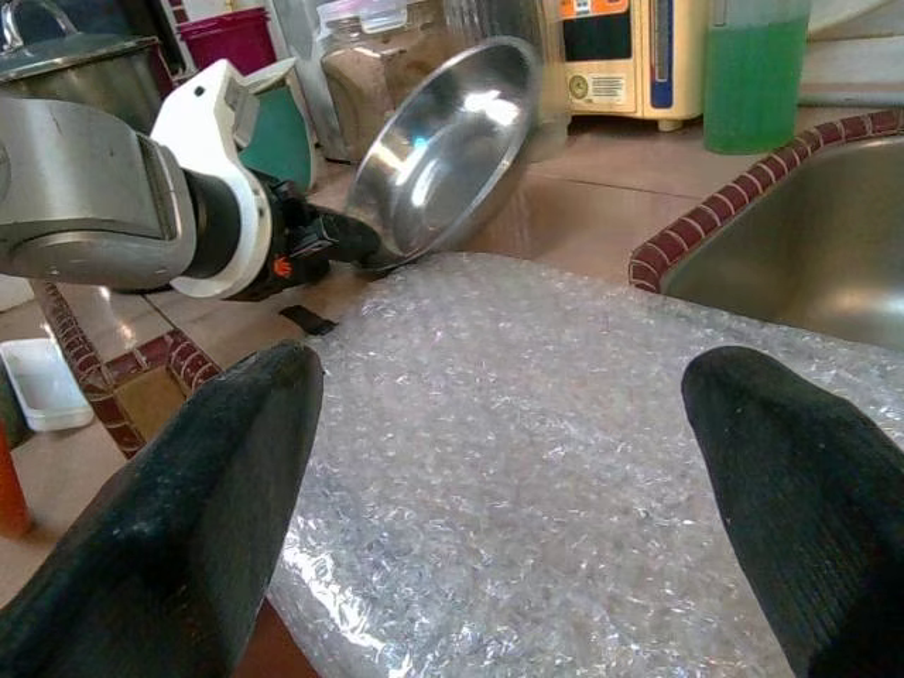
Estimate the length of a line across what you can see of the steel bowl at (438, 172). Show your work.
Actual span ≈ 15.2 cm
Edge pixels: (365, 268), (533, 49)
Apparent span = √((533 − 365)² + (268 − 49)²) = 276 px
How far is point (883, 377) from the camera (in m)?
0.169
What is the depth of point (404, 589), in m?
0.152
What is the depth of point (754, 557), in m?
0.079
